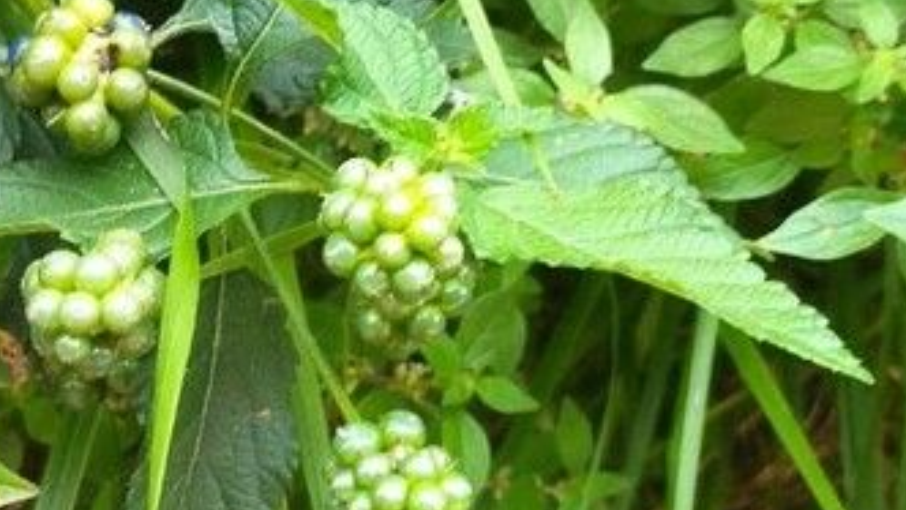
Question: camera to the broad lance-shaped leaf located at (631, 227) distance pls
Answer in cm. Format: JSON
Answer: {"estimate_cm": 35.8}

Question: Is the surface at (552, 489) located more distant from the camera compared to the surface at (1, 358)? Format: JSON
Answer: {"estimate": true}

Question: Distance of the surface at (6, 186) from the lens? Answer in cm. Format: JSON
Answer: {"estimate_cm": 37.6}

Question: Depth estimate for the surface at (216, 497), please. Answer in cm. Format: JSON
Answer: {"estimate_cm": 39.3}

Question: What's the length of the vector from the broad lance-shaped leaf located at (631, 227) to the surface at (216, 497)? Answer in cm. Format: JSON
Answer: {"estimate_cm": 7.2}

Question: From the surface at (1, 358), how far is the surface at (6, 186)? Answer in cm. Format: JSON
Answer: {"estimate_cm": 5.1}

